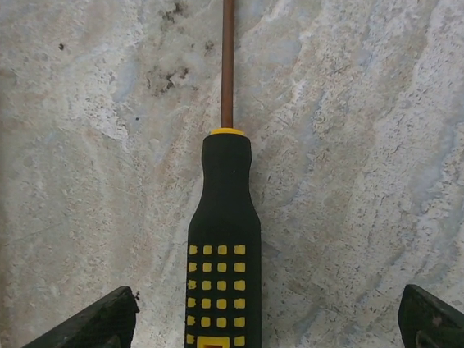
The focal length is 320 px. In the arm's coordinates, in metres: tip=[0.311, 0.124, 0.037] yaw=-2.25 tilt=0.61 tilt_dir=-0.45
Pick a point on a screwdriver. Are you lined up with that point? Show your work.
Screwdriver: at (224, 252)
Where the gripper would land, going straight down: (279, 287)
Offset right in the picture ≈ -0.014 m
Offset up in the picture ≈ 0.014 m
Picture right, in the arm's axes = (cos(yaw), sin(yaw)) = (cos(-2.25), sin(-2.25)) = (-0.628, -0.778)
Picture up, in the arm's axes = (-sin(yaw), cos(yaw)) = (0.778, -0.628)
Move = offset right × picture right + offset up × picture up = -0.014 × (-0.628, -0.778) + 0.014 × (0.778, -0.628) = (0.020, 0.002) m
Goal = tip + move = (0.311, 0.124) + (0.020, 0.002) = (0.331, 0.126) m
Distance to move = √(0.020² + 0.002²) = 0.02010 m
Lined up (within 0.02 m)? 0.02010 ≥ 0.02, so no
